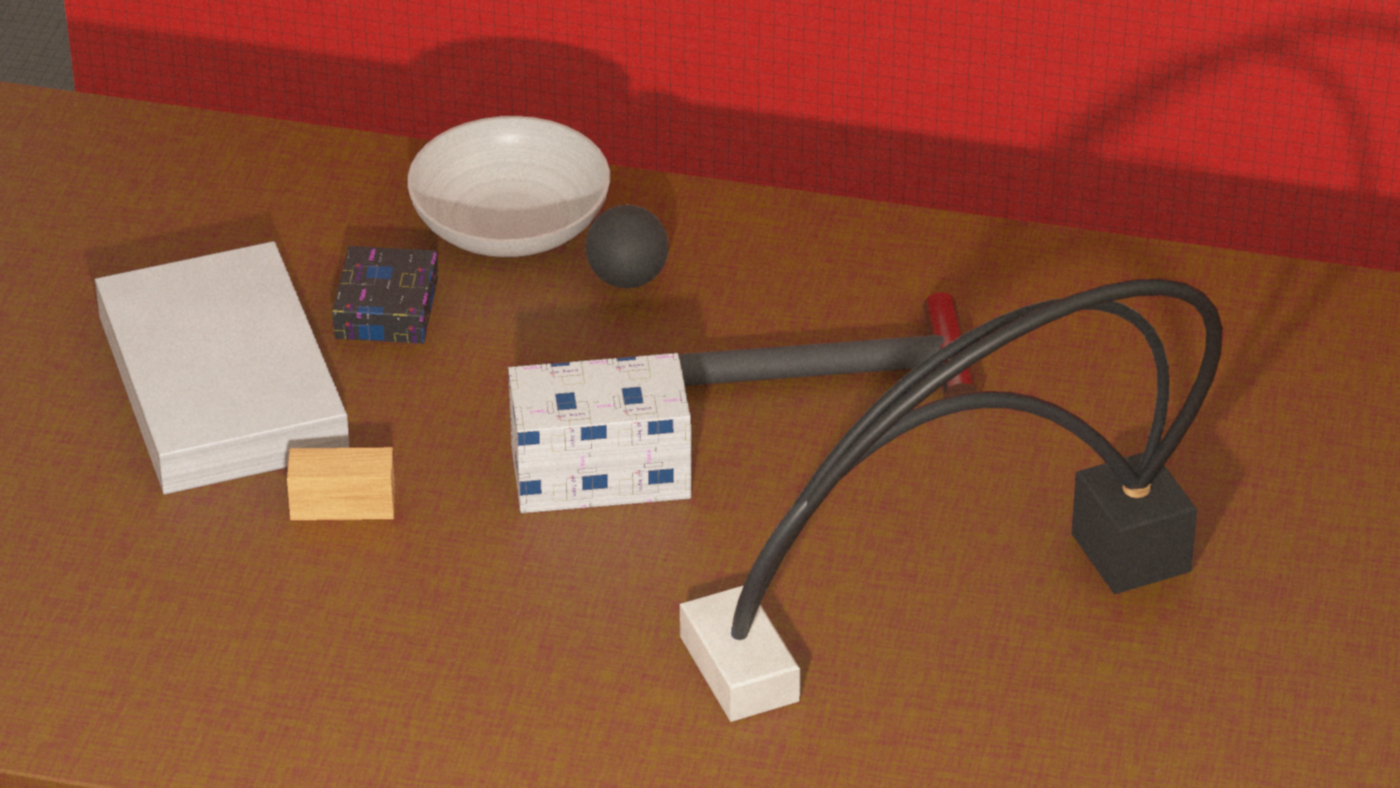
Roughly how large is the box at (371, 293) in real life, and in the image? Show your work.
Physical size ≈ 7.6 cm
Edge pixels: (337, 291), (433, 297)
Apparent size = sqrt((433 - 337)^2 + (297 - 291)^2) = 96 px
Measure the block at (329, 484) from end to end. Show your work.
Physical size ≈ 7.9 cm
Edge pixels: (288, 484), (394, 484)
Apparent size = 394 - 288 = 106 px
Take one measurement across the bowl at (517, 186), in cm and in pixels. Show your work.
Physical size ≈ 16.2 cm
Edge pixels: (408, 186), (607, 186)
Apparent size = 607 - 408 = 199 px
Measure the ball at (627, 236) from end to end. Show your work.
Physical size ≈ 6.5 cm
Edge pixels: (627, 205), (627, 287)
Apparent size = 287 - 205 = 82 px
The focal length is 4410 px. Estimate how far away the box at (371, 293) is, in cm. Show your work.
Depth = focal length * physical size / apparent size = 4410 * 7.6 / 96 = 349.1 cm
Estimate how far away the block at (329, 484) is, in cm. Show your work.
Depth = focal length * physical size / apparent size = 4410 * 7.9 / 106 = 328.7 cm
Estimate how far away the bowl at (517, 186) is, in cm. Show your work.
Depth = focal length * physical size / apparent size = 4410 * 16.2 / 199 = 359.0 cm
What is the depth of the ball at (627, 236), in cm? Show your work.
Depth = focal length * physical size / apparent size = 4410 * 6.5 / 82 = 349.6 cm
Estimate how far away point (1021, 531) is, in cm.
331.8
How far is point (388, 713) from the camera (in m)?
3.175
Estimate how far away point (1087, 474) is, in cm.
326.6
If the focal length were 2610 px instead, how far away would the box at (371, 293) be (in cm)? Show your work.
Depth = focal length * physical size / apparent size = 2610 * 7.6 / 96 = 206.6 cm
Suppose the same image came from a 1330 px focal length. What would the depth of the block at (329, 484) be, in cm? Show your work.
Depth = focal length * physical size / apparent size = 1330 * 7.9 / 106 = 99.1 cm
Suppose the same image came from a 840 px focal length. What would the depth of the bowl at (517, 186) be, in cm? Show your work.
Depth = focal length * physical size / apparent size = 840 * 16.2 / 199 = 68.4 cm
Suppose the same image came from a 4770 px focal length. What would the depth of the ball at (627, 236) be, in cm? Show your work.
Depth = focal length * physical size / apparent size = 4770 * 6.5 / 82 = 378.1 cm
